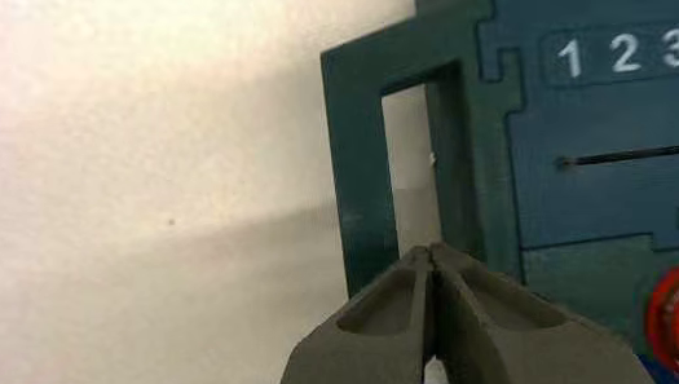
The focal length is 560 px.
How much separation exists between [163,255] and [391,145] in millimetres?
103

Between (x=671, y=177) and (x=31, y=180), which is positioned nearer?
(x=671, y=177)

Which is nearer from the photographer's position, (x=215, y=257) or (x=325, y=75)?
(x=325, y=75)

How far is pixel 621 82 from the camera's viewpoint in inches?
5.63

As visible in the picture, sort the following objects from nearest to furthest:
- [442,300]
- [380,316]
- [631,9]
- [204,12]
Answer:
[380,316], [442,300], [631,9], [204,12]

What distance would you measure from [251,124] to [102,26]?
0.070 meters

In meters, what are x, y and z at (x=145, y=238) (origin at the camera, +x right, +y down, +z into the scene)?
(-0.077, 0.018, 0.235)

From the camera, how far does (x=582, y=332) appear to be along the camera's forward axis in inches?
3.27

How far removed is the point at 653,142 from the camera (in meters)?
0.144

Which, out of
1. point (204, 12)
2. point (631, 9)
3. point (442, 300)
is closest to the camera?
point (442, 300)

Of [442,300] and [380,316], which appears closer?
[380,316]

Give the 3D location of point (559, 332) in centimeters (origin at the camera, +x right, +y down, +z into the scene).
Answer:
(3.4, 2.2, 8.4)

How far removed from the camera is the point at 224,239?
234mm

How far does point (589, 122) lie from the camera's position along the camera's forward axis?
144 mm

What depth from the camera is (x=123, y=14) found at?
0.753 ft

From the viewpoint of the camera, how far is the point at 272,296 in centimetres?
23.5

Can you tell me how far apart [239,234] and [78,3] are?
0.369 feet

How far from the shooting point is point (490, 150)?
145mm

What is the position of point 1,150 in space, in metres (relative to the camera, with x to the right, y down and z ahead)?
(-0.133, -0.017, 0.234)

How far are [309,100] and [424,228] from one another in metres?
0.071

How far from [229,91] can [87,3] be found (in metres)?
0.066

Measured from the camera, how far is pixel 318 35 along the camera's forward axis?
228 mm

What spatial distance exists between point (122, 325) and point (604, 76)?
0.665 feet
